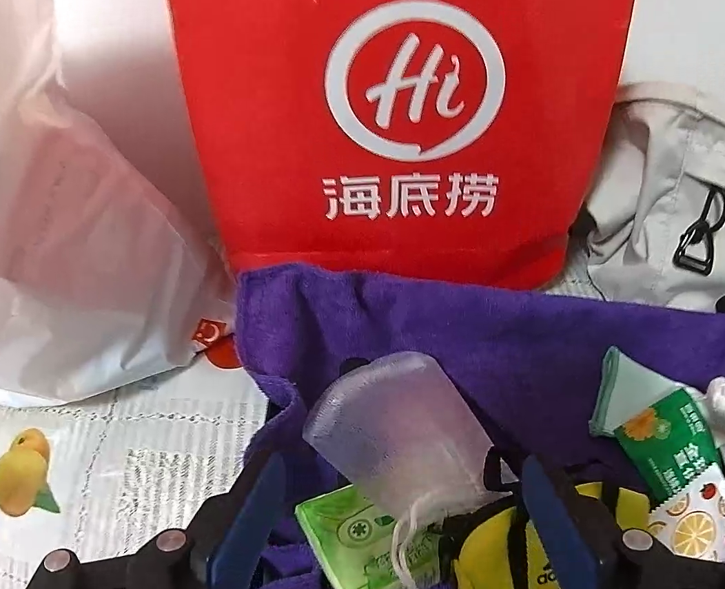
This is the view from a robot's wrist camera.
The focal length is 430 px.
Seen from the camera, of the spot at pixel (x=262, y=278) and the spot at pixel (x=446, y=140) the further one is the spot at pixel (x=262, y=278).
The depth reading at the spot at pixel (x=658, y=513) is 16.0 cm.
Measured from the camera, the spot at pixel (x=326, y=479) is 19.5 cm away.
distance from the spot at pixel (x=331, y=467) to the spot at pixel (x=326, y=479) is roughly 0.8 cm
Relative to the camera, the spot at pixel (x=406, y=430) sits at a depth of 18.0 cm.
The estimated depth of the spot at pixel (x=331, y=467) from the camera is 20.1 cm.
